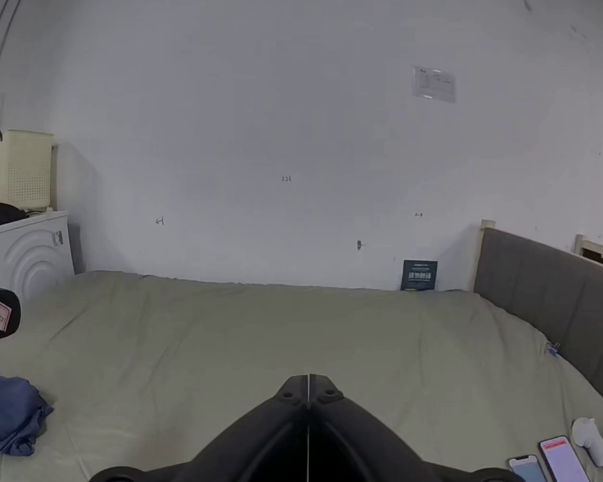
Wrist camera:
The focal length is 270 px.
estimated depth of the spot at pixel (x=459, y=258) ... 120.5 cm
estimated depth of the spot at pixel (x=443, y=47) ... 102.6 cm
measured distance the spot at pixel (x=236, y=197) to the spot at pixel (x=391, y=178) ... 71.0 cm
